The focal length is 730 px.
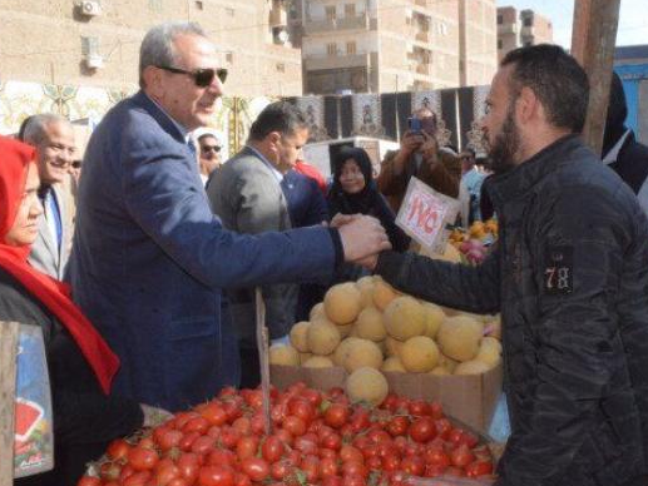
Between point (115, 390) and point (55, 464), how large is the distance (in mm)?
341

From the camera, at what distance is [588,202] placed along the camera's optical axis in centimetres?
153

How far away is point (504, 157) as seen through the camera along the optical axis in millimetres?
1797

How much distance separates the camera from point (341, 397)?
7.93 ft

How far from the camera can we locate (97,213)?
2.29m

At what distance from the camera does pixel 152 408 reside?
226 centimetres

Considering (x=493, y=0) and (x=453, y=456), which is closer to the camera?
(x=453, y=456)

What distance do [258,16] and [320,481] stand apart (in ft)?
166

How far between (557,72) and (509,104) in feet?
0.44

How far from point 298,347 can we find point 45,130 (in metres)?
1.97

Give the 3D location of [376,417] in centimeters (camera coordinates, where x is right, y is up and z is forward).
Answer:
(17, -58, 238)

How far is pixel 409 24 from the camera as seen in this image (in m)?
61.5

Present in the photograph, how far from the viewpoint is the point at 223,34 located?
46.8 m

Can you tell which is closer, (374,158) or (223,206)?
(223,206)

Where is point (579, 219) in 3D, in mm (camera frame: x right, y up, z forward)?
(539, 49, 1519)

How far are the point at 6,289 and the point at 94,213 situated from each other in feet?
1.34

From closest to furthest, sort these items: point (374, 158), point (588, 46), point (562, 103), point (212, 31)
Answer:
point (562, 103) → point (588, 46) → point (374, 158) → point (212, 31)

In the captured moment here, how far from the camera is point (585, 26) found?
303cm

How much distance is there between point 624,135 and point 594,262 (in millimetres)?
2590

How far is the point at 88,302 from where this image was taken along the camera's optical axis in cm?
243

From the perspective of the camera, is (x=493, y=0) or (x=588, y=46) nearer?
(x=588, y=46)

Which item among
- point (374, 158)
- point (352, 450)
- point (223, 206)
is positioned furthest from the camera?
point (374, 158)

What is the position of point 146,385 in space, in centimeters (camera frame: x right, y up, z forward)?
(-59, -47, 240)
